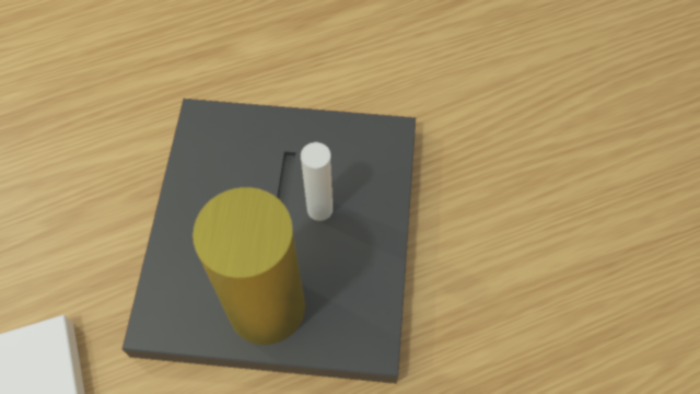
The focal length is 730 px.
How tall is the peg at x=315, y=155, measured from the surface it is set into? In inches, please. 1.7
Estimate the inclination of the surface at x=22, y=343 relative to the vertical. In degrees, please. 90
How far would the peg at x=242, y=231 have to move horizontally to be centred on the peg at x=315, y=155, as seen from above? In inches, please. 1.8
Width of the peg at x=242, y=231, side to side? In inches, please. 1.2
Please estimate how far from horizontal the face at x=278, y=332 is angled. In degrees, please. 90
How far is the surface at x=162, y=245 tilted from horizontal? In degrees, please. 0
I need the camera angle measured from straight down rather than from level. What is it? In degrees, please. 27
